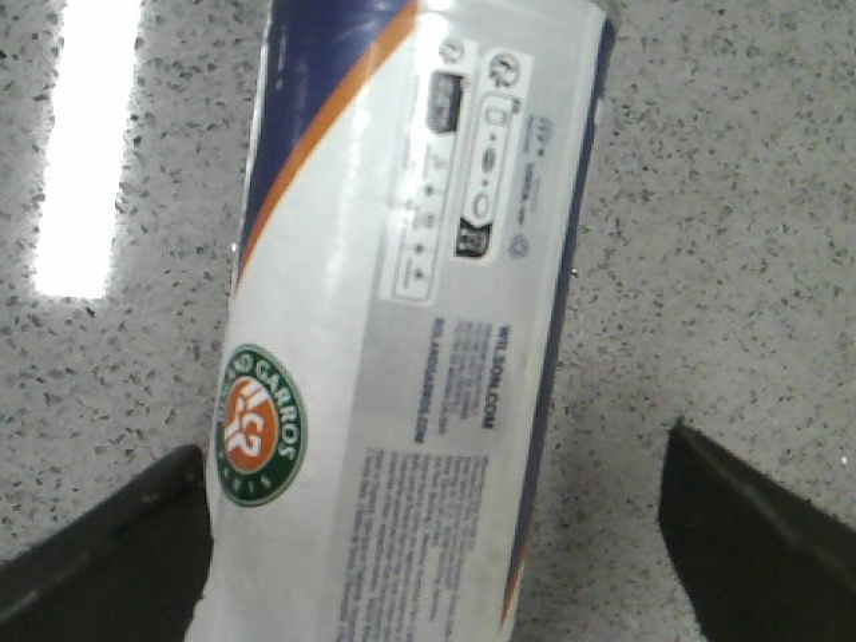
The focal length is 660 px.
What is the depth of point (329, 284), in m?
0.10
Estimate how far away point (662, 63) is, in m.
0.20
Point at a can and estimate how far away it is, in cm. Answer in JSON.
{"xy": [423, 130], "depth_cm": 9.7}
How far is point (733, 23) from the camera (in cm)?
20.7
